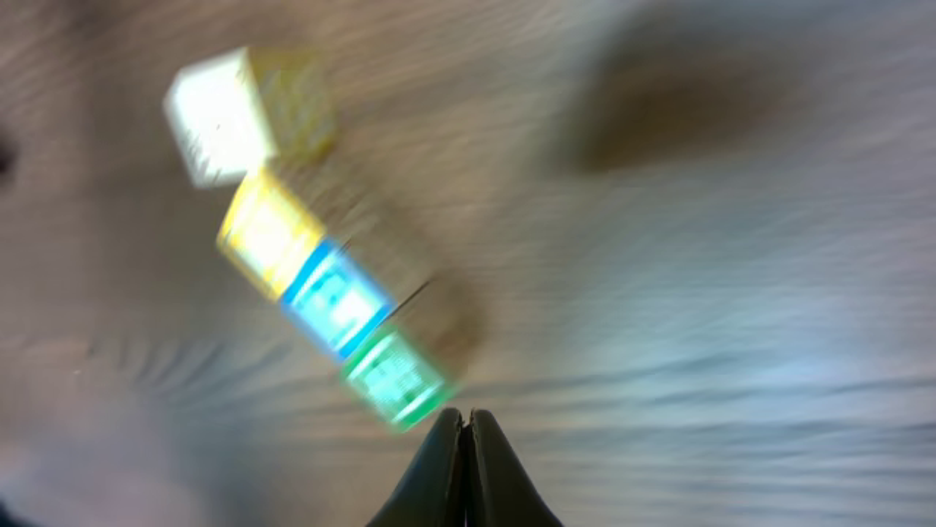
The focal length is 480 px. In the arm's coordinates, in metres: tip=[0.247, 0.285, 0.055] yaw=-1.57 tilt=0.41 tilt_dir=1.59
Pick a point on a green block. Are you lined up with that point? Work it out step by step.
Green block: at (388, 372)
Where the gripper would land: (546, 294)
Error right in the image ~ -0.042 m
Error up in the image ~ -0.024 m
Image right, in the arm's axes = (cos(yaw), sin(yaw)) = (cos(-1.57), sin(-1.57)) = (0.001, -1.000)
Image up, in the arm's axes = (-sin(yaw), cos(yaw)) = (1.000, 0.001)
Move = error right * image right + error up * image up = -0.042 * (0.001, -1.000) + (-0.024) * (1.000, 0.001) = (-0.024, 0.042) m
Goal = tip + move = (0.247, 0.285) + (-0.024, 0.042) = (0.223, 0.327) m
Distance to move = sqrt((-0.024)**2 + 0.042**2) = 0.048 m
Lined up (within 0.02 m)? 0.048 >= 0.02, so no
